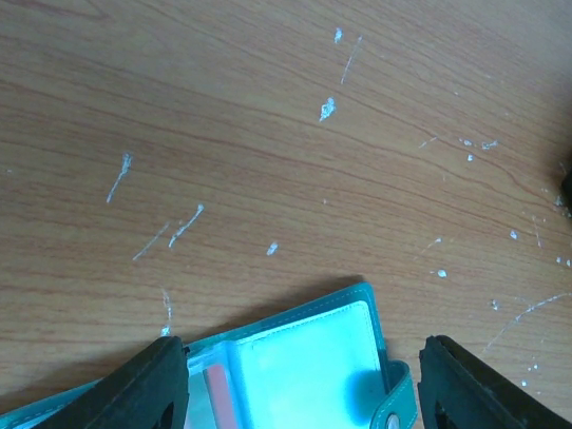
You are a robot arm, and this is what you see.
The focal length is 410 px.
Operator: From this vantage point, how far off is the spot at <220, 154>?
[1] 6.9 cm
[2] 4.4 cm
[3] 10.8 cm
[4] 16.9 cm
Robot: 4
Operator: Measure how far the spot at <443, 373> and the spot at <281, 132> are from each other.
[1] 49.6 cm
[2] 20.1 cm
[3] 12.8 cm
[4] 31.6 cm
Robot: 3
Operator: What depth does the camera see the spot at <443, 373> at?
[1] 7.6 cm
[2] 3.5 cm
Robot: 1
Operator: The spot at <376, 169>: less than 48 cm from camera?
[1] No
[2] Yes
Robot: 2
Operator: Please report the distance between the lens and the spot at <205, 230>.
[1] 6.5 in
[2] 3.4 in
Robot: 1
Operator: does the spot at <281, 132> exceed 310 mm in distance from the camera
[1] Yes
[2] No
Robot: 2
